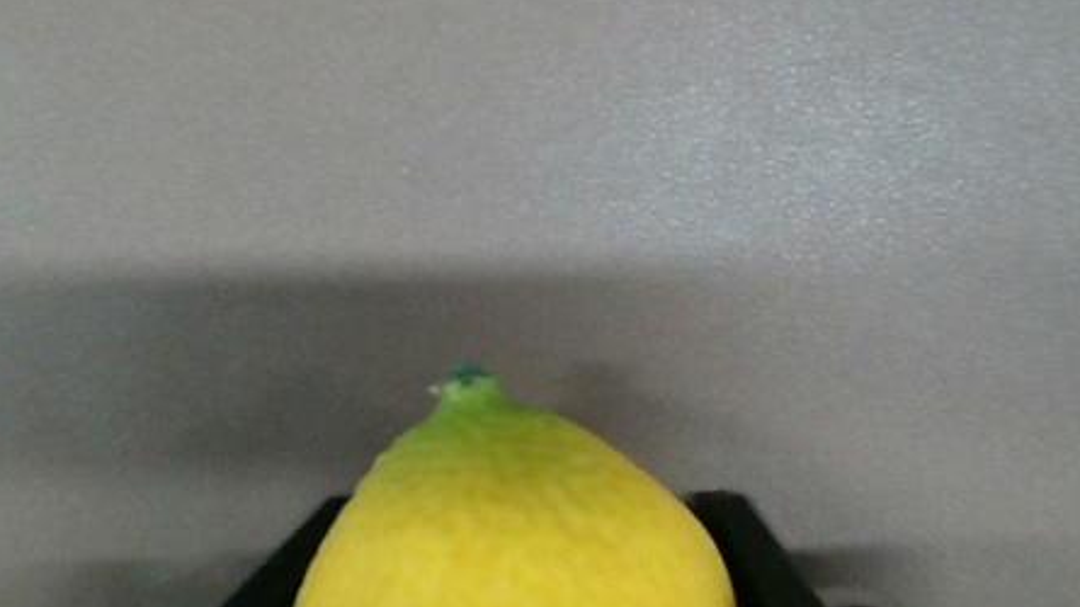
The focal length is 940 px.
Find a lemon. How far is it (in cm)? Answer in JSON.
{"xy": [513, 598], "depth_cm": 9.7}
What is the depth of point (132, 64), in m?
0.154
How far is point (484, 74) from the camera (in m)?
0.154
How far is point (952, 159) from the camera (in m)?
0.154
